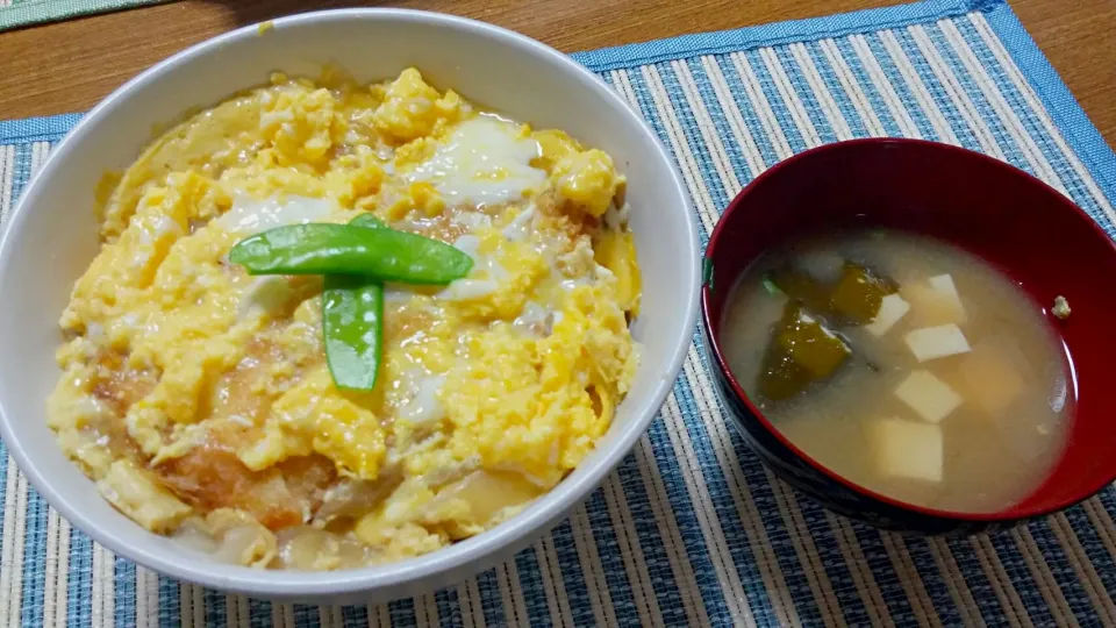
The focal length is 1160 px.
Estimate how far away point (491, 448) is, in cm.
26.9
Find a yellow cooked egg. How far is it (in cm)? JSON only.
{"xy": [252, 348], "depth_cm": 28.2}
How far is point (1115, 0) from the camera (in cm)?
42.5
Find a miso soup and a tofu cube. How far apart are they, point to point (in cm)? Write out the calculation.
Miso soup: pixel (902, 366), depth ≈ 32.1 cm
Tofu cube: pixel (991, 378), depth ≈ 32.0 cm
Gap across the image ≈ 2.4 cm
Depth gap = 32.1 − 32.0 = 0.1 cm
Total distance = √(gap across the image² + depth gap²) = √(2.4² + 0.1²) = 2.4 cm
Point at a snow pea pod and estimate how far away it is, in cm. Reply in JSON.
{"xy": [350, 254], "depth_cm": 28.4}
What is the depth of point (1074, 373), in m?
0.320
